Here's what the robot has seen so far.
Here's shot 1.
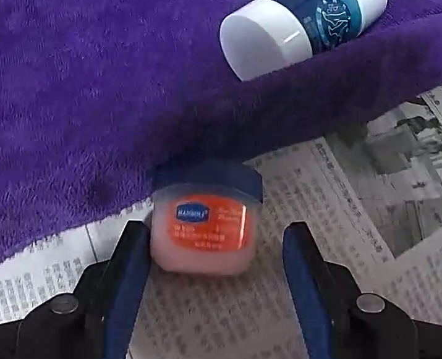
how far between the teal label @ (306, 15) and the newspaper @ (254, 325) 107 millimetres
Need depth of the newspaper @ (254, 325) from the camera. 119 millimetres
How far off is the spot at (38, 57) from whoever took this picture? 150 millimetres
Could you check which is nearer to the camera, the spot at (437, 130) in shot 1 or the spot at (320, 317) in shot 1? the spot at (320, 317) in shot 1
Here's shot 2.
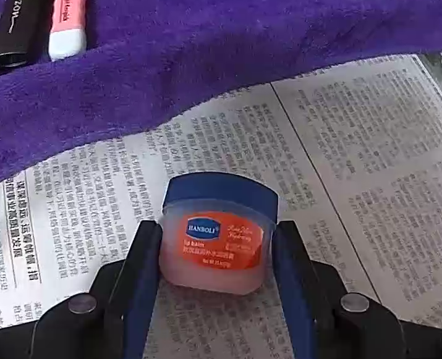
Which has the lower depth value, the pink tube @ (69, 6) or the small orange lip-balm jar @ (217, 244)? the small orange lip-balm jar
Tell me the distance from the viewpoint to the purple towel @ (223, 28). 130 millimetres
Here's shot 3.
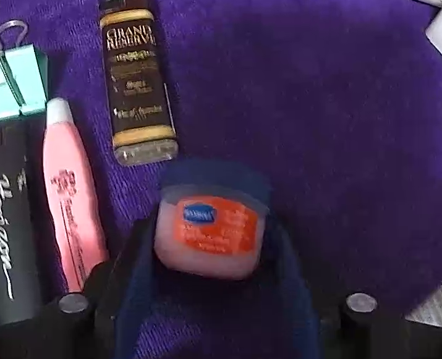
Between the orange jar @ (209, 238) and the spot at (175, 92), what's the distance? 64 millimetres
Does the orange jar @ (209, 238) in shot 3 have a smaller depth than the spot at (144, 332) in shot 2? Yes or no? no
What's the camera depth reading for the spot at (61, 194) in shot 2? 135 millimetres
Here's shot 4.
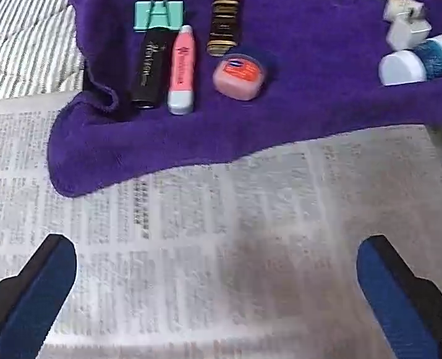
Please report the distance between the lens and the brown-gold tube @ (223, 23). 295 millimetres
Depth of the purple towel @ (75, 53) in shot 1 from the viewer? 151 millimetres
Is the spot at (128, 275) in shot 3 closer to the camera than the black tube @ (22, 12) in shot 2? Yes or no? yes
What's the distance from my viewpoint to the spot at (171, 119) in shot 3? 133 millimetres
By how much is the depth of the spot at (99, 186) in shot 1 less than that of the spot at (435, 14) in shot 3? 67 millimetres
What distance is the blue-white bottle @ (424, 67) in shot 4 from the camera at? 245 millimetres
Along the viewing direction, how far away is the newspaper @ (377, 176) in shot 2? 152 millimetres
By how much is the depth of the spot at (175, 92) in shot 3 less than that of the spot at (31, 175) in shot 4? 101 millimetres
